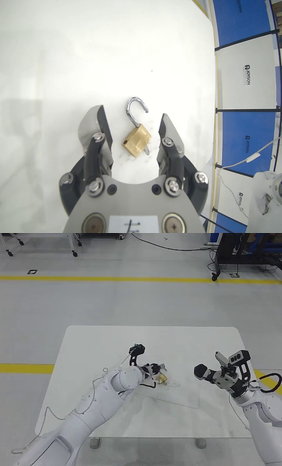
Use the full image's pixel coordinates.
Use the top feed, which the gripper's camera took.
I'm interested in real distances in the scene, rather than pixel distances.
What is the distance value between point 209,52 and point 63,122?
494mm

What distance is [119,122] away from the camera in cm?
15.6

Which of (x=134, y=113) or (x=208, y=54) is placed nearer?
(x=134, y=113)

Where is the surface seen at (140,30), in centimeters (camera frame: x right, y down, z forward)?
(0.6, -14.4, 17.0)

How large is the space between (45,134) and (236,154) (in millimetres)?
3479

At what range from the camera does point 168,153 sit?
0.261 ft

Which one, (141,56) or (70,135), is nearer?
(70,135)

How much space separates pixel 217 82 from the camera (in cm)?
249.0

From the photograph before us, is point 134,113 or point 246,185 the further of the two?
point 246,185

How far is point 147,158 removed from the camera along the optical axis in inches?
7.81

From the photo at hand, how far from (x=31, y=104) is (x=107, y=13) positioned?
14.7 cm

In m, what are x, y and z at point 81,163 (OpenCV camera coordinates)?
(-0.044, 0.037, 0.081)

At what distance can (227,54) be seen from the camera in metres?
2.177

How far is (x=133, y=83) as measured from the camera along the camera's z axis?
0.168 m

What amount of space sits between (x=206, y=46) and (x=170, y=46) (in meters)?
0.233

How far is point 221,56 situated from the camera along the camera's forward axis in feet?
7.486

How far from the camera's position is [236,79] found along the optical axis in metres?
2.162
